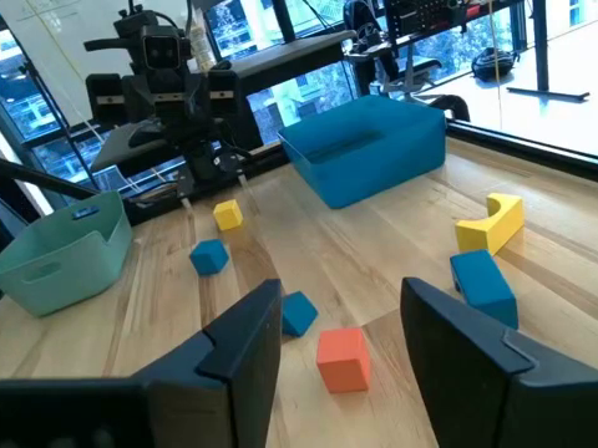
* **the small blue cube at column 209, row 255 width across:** 0.039 m
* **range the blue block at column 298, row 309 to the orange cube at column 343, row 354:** 0.084 m
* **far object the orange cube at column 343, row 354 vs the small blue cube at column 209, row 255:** the small blue cube
